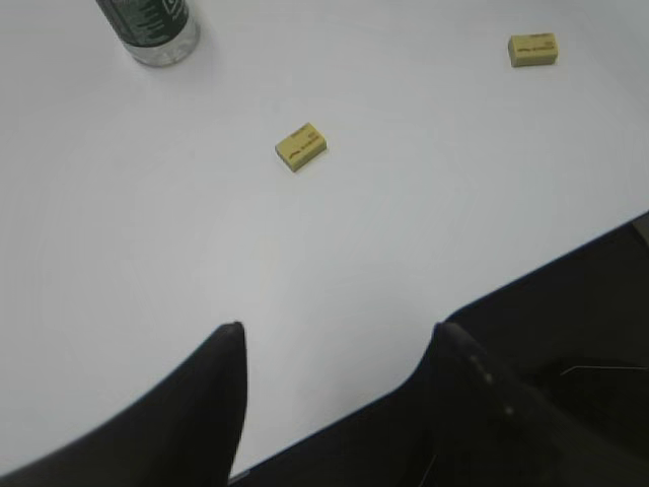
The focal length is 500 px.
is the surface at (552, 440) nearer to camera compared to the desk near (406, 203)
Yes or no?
Yes

